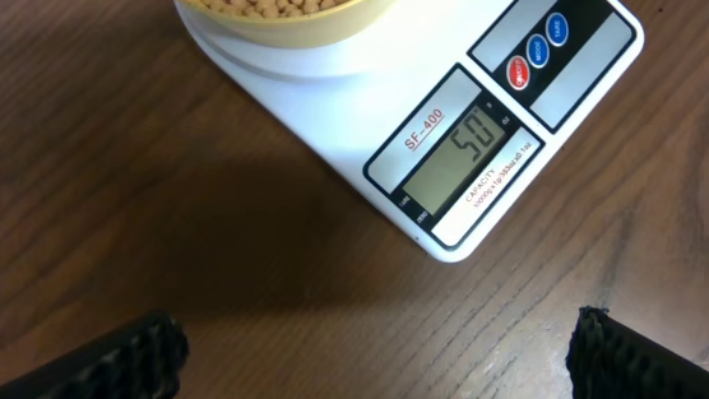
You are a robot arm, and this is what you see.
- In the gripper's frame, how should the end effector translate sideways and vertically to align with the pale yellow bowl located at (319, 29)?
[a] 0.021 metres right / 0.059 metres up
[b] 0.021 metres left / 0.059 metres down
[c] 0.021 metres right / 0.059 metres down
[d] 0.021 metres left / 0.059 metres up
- d
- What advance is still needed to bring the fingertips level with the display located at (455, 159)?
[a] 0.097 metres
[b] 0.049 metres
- a
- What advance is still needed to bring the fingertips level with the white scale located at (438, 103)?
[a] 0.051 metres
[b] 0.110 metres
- b
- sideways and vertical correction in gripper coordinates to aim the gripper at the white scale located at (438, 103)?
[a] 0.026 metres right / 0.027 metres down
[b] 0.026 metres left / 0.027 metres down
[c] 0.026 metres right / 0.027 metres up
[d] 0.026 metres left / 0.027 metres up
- c
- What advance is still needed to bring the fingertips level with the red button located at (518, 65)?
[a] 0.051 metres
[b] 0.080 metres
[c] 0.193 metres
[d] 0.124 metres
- d
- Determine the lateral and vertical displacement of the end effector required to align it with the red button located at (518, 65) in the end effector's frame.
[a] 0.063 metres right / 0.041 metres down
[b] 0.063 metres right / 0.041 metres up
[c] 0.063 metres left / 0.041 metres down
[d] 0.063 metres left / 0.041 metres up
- b
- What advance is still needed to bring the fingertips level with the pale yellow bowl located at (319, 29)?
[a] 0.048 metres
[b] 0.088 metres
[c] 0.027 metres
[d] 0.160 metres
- b
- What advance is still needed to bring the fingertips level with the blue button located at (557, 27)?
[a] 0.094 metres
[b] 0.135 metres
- b
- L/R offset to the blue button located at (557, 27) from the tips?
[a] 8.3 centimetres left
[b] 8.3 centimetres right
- b
